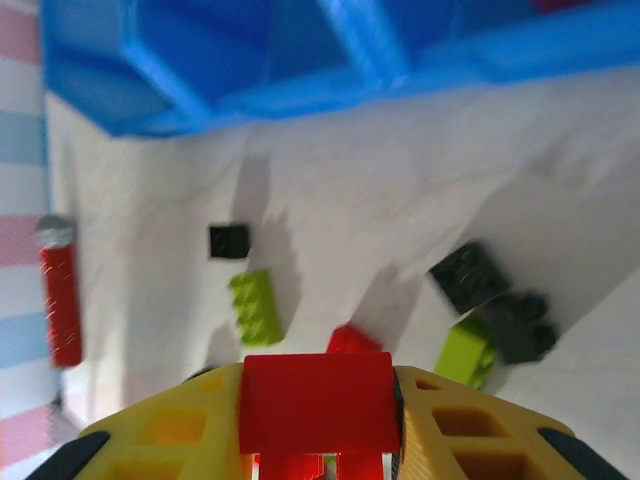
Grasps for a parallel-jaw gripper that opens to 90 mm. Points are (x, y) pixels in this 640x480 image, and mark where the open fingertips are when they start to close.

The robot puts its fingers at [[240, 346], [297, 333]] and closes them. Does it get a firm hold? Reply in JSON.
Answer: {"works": true}

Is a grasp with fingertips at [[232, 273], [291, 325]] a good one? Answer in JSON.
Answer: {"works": true}

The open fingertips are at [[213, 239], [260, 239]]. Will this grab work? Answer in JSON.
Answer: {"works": true}

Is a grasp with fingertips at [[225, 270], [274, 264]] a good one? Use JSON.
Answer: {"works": false, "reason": "slips"}

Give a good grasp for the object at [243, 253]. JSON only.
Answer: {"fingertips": [[224, 270], [242, 204]]}

